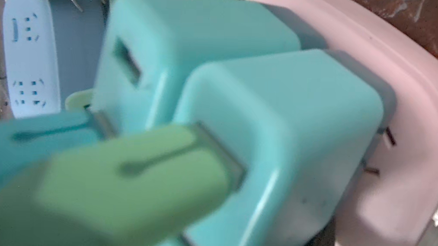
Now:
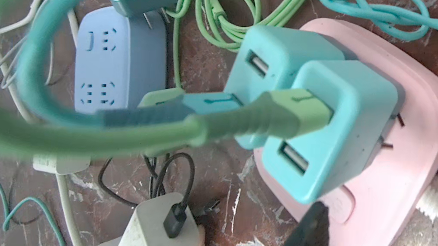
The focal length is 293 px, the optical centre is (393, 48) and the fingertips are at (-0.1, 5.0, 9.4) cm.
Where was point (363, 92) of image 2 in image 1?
[304, 126]
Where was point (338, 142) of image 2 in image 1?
[257, 224]
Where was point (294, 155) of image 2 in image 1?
[188, 240]
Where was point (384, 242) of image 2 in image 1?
out of view
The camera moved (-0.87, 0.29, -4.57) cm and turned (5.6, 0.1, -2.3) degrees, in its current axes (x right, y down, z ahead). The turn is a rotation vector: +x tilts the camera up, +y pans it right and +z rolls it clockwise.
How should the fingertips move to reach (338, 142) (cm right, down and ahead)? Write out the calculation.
In image 1: (257, 224)
Lens distortion: small
Corrected for the turn = (257, 224) rotated by (-5.6, -0.1, 2.3) degrees = (239, 260)
Disparity in y = 260 - 142 = 118 px
Pixels from centre = 260 - 48 = 212 px
Depth = (focal length * move down - pixels from centre * move ahead) / disparity = (293 * 0.29 - 212 * (-4.57)) / 118 = (84.97 - (-968.84)) / 118 = 1053.81 / 118 = 8.9 cm
Right of the camera ≈ -1.7 cm
Down from the camera ≈ 2.7 cm
Offset = (right, down, depth) - fingertips = (-1.7, 2.7, 8.9) - (-0.1, 5.0, 9.4) = (-1.6, -2.3, -0.5) cm
Between the fingers? no
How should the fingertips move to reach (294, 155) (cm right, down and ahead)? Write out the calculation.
In image 1: (188, 240)
Lens distortion: small
Corrected for the turn = (188, 240) rotated by (-5.6, -0.1, 2.3) degrees = (164, 275)
Disparity in x = 164 - 294 = -130 px
Pixels from centre = 164 - 393 = -229 px
Depth = (focal length * move right - pixels from centre * move ahead) / disparity = (293 * (-0.87) - (-229) * (-4.57)) / (-130) = (-254.91 - 1046.53) / (-130) = -1301.44 / (-130) = 10.0 cm
Right of the camera ≈ -3.4 cm
Down from the camera ≈ 3.4 cm
Offset = (right, down, depth) - fingertips = (-3.4, 3.4, 10.0) - (-0.1, 5.0, 9.4) = (-3.3, -1.6, 0.6) cm
Between the fingers? maybe
